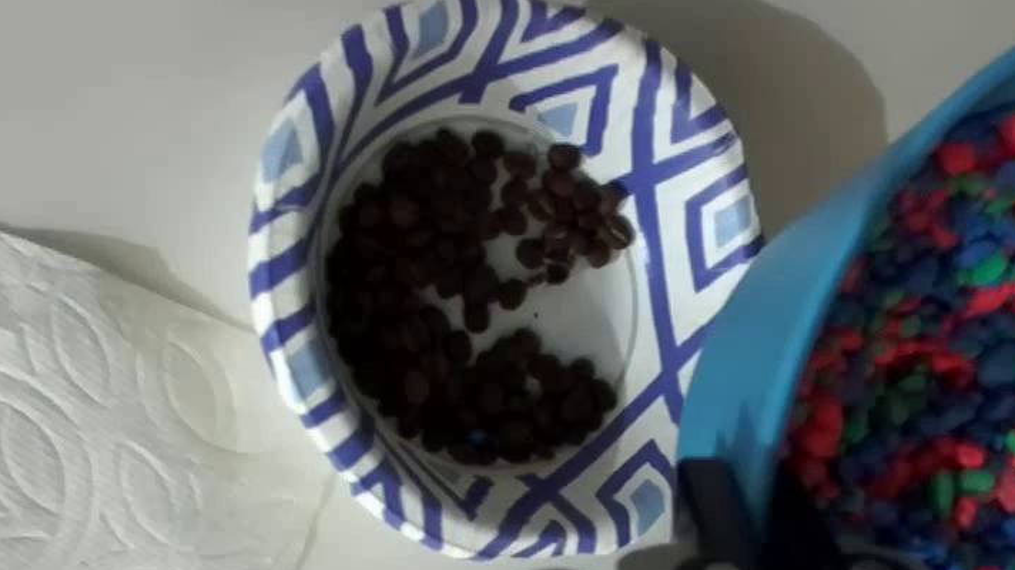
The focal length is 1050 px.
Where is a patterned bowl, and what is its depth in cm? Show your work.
Position in the image: (472, 59)
Edge pixels: (397, 528), (576, 8)
Size in pixels = sqrt((576 - 397)^2 + (528 - 8)^2) = 550 px
True size ≈ 14.1 cm
Distance = focal length * true size / size in pixels = 1050 * 14.1 / 550 = 26.9 cm
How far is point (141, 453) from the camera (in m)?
0.250
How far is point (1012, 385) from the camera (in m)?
0.220
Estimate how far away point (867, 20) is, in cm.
37.4
